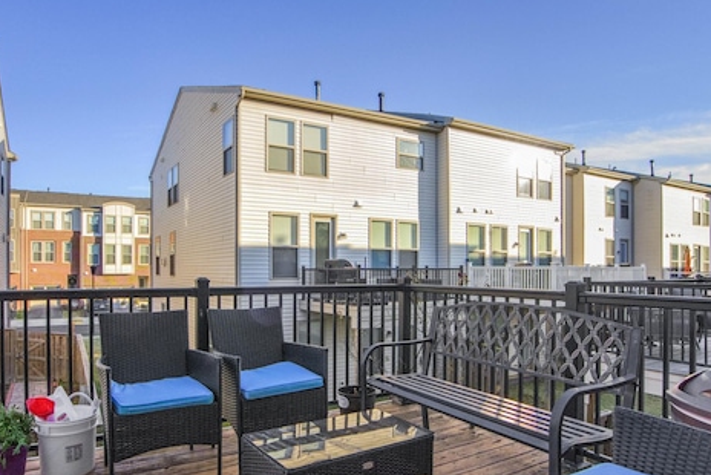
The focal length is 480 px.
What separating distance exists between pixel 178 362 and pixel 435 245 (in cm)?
1140

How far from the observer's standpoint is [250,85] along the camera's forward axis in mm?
11284

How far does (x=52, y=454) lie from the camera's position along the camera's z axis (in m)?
2.53

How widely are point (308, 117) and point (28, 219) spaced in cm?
2624

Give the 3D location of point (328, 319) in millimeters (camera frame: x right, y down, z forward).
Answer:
(-686, 2077, 12073)

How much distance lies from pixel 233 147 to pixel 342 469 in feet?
33.2

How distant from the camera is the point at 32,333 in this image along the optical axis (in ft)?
53.0

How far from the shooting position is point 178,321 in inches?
122

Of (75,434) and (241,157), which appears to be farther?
(241,157)

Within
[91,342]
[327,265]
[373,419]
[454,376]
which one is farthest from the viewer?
[327,265]

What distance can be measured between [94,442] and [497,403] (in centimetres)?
232

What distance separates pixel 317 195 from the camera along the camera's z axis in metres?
12.0

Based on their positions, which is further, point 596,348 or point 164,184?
point 164,184

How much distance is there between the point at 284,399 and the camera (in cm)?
285

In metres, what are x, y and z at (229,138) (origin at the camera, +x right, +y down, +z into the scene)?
(-3.00, -2.33, 11.43)

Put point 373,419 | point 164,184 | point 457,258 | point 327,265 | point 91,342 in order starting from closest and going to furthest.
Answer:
point 373,419
point 91,342
point 327,265
point 457,258
point 164,184

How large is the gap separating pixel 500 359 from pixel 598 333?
2.00 ft

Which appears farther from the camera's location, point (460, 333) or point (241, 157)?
point (241, 157)

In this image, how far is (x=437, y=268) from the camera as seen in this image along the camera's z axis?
1224 cm

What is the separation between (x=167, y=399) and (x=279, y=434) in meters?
0.80

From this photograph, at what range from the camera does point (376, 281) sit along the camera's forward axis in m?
11.8

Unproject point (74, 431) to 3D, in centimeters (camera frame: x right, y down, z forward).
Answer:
(-157, 108, 257)

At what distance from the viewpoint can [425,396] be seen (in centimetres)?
278
